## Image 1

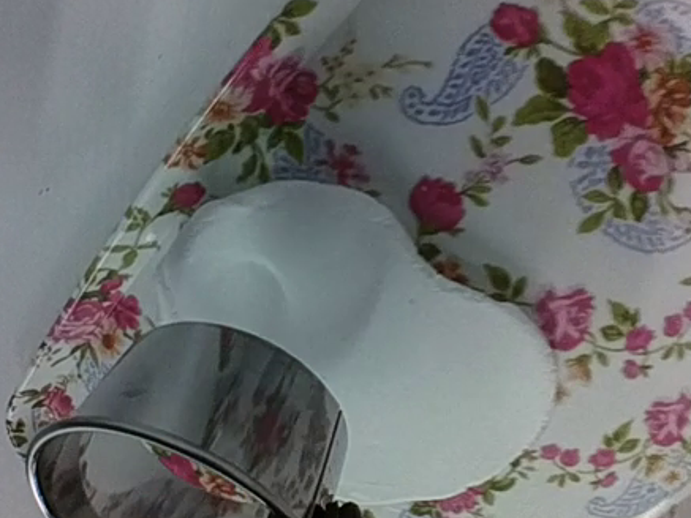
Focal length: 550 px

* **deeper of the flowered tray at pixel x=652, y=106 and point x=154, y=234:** point x=154, y=234
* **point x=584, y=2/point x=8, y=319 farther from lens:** point x=8, y=319
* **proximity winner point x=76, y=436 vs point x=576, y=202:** point x=76, y=436
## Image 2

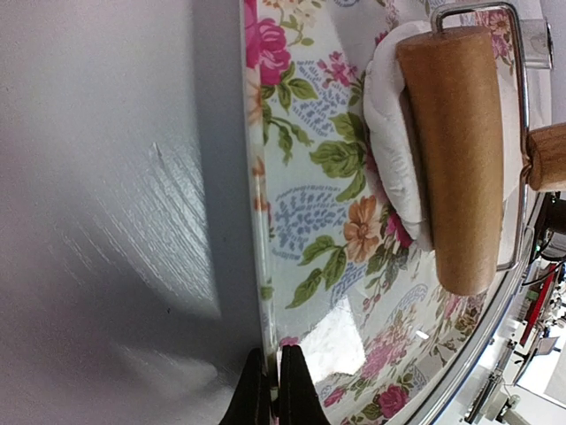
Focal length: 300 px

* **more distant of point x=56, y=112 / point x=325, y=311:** point x=325, y=311
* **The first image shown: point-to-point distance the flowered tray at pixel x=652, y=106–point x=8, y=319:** 25.2 cm
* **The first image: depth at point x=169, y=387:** 9.1 cm
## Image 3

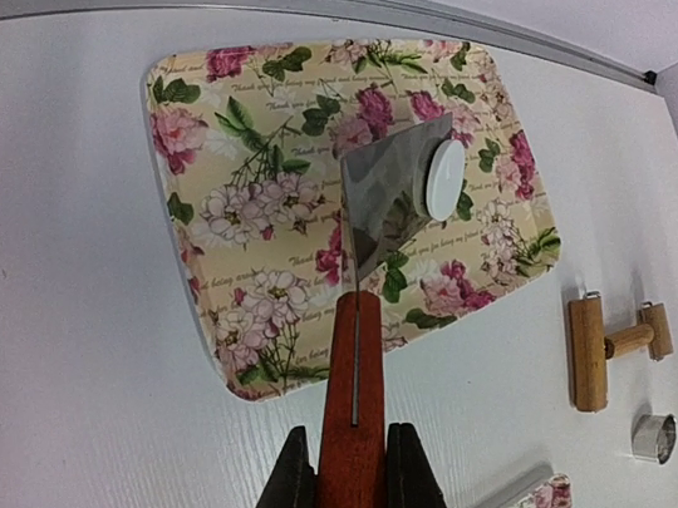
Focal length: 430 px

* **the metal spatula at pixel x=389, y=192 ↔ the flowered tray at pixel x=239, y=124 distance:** 10.9 cm
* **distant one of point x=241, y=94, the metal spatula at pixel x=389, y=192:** point x=241, y=94
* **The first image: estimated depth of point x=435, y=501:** 17.5 cm
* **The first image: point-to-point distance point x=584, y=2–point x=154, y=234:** 14.7 cm
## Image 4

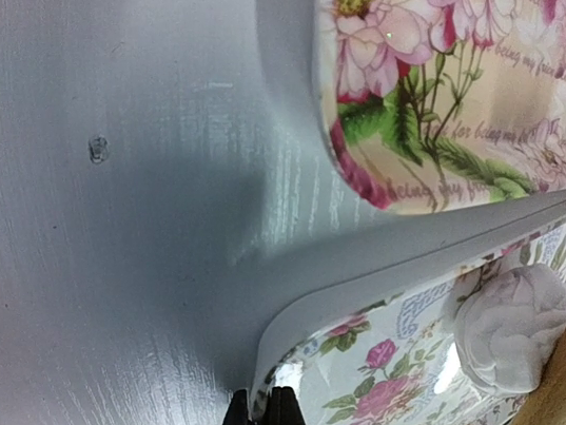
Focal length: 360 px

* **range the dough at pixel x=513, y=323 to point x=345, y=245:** 7.1 cm
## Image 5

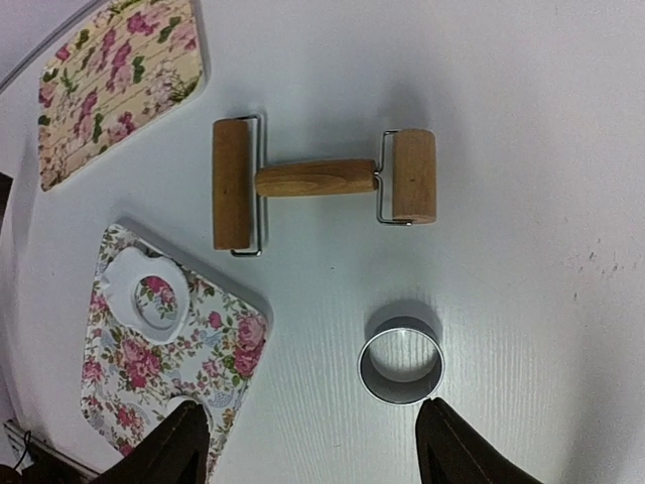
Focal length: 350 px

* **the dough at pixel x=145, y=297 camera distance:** 32.5 cm
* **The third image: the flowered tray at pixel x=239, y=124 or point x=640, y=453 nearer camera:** the flowered tray at pixel x=239, y=124
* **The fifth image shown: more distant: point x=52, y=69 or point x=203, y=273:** point x=52, y=69
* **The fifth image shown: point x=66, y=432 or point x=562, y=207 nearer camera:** point x=562, y=207
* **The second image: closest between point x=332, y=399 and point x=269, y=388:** point x=269, y=388
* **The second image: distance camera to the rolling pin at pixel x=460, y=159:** 8.2 cm
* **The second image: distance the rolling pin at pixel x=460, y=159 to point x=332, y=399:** 12.5 cm
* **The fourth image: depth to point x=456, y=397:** 16.7 cm
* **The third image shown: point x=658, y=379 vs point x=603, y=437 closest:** point x=603, y=437
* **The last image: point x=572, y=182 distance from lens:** 20.8 cm
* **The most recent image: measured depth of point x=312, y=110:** 26.5 cm
